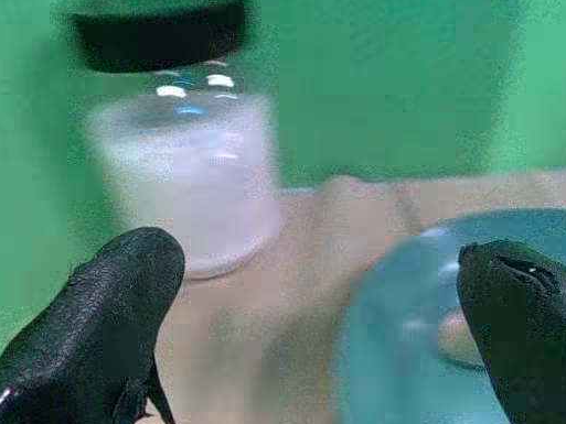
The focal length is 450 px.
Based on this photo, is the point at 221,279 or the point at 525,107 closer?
the point at 221,279

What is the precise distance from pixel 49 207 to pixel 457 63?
260 millimetres

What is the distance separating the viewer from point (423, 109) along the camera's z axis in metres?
0.31

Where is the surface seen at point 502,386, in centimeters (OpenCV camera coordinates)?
(3.9, 3.1, 7.9)

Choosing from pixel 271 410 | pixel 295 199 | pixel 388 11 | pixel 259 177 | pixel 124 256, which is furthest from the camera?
pixel 295 199

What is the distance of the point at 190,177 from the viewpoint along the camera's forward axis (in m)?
0.22

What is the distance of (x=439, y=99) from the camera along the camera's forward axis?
30.5cm

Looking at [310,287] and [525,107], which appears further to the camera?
[525,107]

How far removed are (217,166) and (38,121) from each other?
0.296 ft

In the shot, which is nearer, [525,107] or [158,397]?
[158,397]

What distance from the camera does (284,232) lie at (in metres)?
0.29

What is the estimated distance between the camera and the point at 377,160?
1.067ft

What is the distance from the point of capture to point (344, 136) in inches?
12.35

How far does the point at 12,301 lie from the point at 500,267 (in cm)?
19.7

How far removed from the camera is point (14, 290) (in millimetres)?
197

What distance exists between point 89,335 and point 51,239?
180 mm

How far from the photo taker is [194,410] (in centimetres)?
19.4

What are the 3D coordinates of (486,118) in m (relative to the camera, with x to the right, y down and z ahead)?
(0.142, -0.066, 0.314)

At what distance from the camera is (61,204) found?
229 mm

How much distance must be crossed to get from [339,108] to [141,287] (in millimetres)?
247

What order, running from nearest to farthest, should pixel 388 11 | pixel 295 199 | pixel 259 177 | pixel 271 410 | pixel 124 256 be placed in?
1. pixel 124 256
2. pixel 271 410
3. pixel 259 177
4. pixel 388 11
5. pixel 295 199

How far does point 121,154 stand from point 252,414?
13.1 cm

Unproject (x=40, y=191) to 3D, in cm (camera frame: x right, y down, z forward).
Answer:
(-11.8, -1.0, 21.6)
